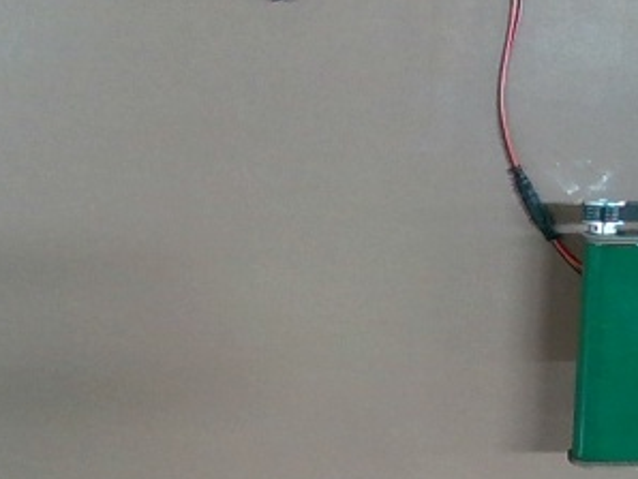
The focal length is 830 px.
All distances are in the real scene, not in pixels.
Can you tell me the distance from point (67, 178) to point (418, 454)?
330 millimetres

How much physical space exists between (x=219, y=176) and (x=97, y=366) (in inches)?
6.69

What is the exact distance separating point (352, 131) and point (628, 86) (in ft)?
0.640

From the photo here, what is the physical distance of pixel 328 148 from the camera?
589 mm

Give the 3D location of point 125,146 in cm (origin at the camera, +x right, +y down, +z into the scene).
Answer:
(-13.7, -6.5, 58.9)

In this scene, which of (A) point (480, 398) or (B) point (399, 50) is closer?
(B) point (399, 50)

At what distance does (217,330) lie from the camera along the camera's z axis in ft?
2.001

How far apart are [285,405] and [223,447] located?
0.059 m

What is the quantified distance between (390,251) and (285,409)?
0.143 meters

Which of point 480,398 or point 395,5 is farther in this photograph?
point 480,398

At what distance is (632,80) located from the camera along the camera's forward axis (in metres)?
0.580

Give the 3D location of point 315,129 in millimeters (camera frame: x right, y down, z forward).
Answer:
(-2, -77, 587)

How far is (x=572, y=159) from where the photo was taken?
589 millimetres

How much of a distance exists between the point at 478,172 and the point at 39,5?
32.5 centimetres

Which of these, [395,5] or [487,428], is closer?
[395,5]

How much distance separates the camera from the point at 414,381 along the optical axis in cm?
61.6

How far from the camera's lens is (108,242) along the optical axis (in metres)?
0.600

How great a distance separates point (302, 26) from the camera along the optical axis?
1.889 ft

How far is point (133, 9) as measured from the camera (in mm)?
575

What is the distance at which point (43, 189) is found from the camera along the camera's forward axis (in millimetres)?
594

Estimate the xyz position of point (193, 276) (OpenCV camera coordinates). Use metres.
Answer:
(-0.091, 0.028, 0.604)
